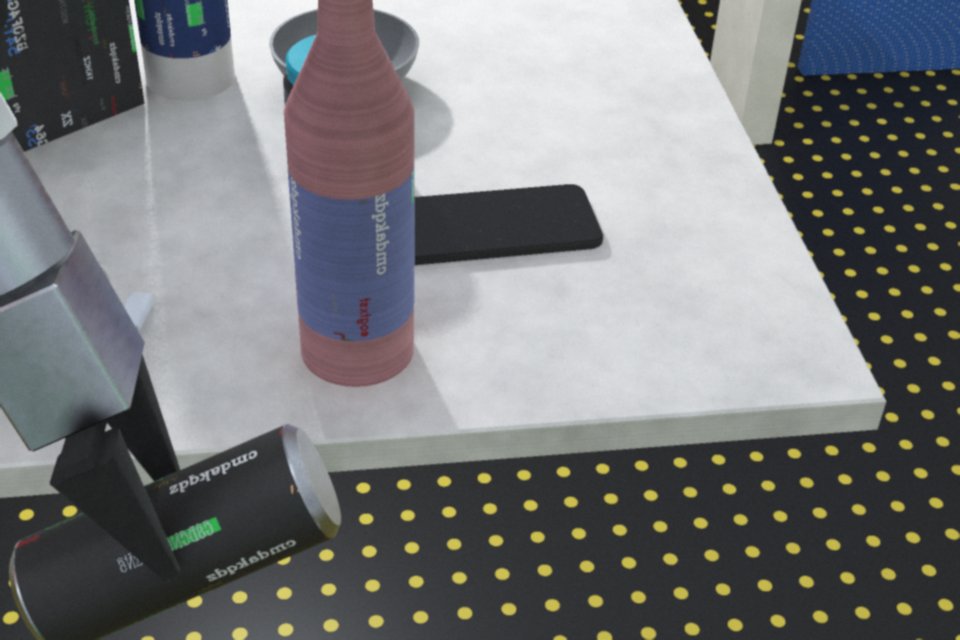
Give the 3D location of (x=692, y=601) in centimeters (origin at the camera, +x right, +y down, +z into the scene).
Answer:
(27.6, 36.6, 174.9)

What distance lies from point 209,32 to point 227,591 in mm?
870

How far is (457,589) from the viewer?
1751 millimetres

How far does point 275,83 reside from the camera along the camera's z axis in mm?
1159

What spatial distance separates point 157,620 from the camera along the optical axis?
1.699 metres

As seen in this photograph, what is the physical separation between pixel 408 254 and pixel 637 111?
0.382 m

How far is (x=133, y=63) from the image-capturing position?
1.097m

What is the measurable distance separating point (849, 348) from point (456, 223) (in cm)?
29.7

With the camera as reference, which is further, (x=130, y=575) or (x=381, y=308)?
(x=381, y=308)

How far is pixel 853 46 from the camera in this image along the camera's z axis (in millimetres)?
2740

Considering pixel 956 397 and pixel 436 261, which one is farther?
pixel 956 397

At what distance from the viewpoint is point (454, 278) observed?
0.965 metres

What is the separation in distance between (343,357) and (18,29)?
1.259 feet

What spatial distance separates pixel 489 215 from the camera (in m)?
1.010

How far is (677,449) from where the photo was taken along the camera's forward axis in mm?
1955

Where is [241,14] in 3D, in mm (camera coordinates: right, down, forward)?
(-221, -284, 1249)

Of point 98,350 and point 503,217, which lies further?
point 503,217

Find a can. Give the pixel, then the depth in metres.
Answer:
(203, 531), 0.555 metres
